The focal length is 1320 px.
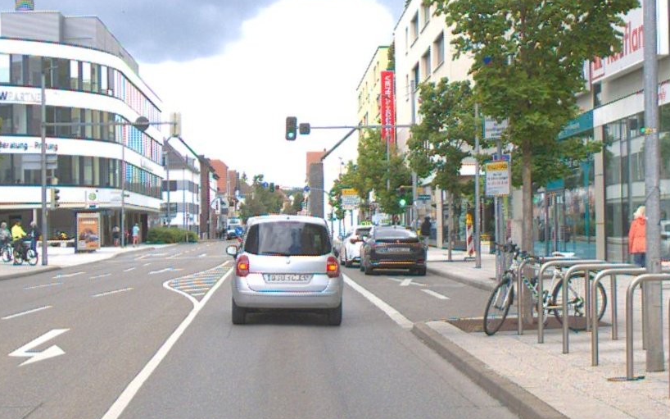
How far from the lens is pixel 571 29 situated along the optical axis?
18.0 m

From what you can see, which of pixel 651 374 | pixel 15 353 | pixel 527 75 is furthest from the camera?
pixel 527 75

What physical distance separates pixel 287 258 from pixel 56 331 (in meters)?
3.42

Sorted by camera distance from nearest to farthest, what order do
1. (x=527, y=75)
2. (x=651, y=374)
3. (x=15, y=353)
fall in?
1. (x=651, y=374)
2. (x=15, y=353)
3. (x=527, y=75)

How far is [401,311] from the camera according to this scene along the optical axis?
22456 millimetres

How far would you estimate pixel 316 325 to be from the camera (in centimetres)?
1946

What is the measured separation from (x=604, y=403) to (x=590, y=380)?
148 centimetres

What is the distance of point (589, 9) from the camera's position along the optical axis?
17483 millimetres

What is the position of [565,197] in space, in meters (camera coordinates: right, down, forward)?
(6.94, -0.34, 40.01)

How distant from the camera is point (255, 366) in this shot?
1384 centimetres

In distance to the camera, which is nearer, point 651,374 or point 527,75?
point 651,374

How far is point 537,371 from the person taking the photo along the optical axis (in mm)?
12527

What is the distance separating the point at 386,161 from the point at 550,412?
57419 millimetres

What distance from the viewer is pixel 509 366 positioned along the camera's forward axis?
13.0 metres

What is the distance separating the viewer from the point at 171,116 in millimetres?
55872

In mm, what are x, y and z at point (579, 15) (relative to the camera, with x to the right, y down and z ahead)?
(3142, -2387, 17108)

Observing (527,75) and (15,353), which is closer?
(15,353)

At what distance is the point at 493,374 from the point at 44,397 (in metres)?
4.14

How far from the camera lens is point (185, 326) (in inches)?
745

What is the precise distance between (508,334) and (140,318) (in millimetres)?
6793

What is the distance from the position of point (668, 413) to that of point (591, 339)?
5.59 m

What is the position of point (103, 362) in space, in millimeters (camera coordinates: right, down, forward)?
(-2485, 1571, 14152)
